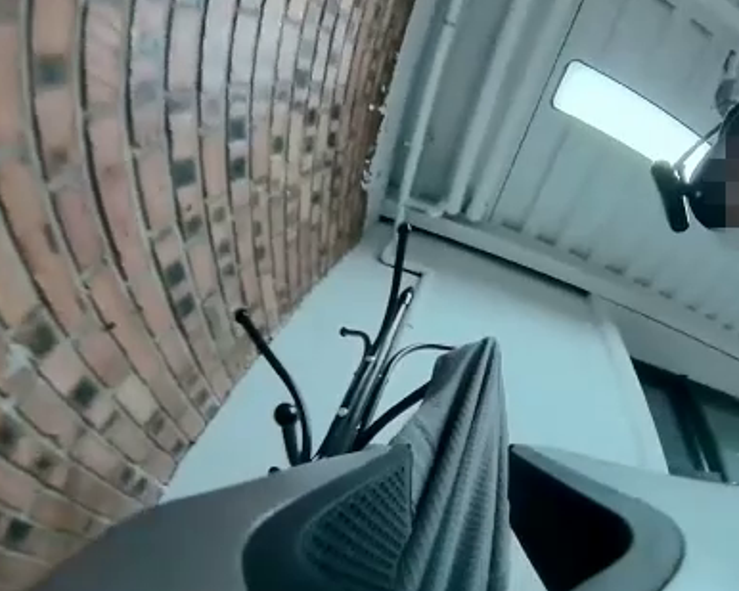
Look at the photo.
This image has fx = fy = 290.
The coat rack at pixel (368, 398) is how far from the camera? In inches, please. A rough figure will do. 15 inches
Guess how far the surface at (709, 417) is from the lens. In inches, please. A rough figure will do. 39 inches
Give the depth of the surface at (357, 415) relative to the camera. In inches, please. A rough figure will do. 14 inches
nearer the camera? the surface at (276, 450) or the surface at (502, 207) the surface at (276, 450)
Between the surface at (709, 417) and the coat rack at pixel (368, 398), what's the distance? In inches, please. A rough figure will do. 98 inches
